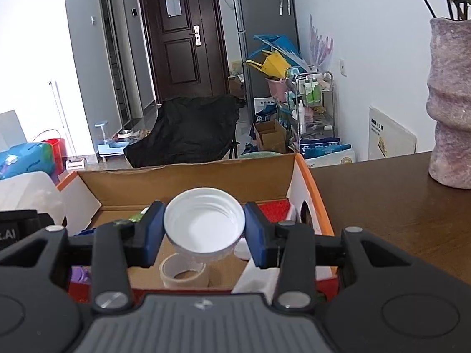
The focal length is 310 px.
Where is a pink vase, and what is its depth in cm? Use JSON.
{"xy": [454, 44], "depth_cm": 28.9}
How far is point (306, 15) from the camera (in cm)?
226.1
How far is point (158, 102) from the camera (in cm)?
479.4
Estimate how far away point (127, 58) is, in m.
3.874
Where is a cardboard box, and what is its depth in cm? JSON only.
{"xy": [271, 134], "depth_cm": 211.5}
